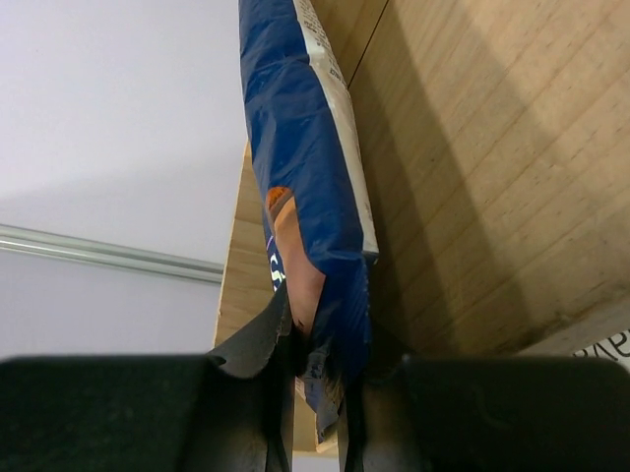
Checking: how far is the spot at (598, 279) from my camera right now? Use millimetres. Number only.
68
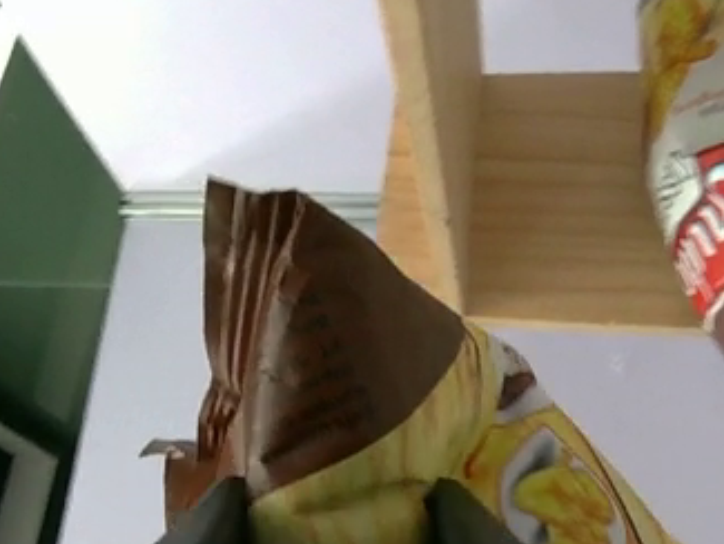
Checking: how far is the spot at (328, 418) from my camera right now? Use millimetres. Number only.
136
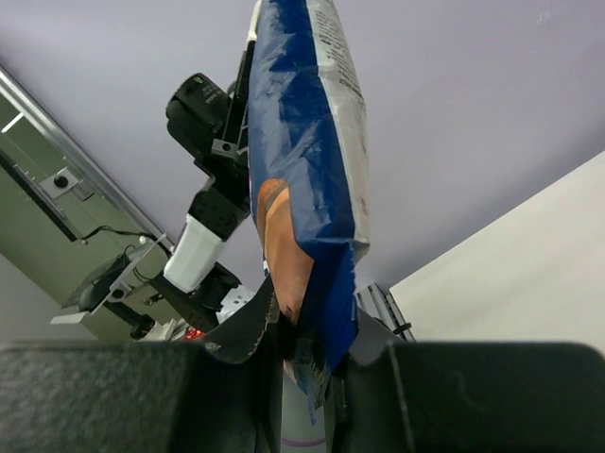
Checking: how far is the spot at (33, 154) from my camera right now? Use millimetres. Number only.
1392
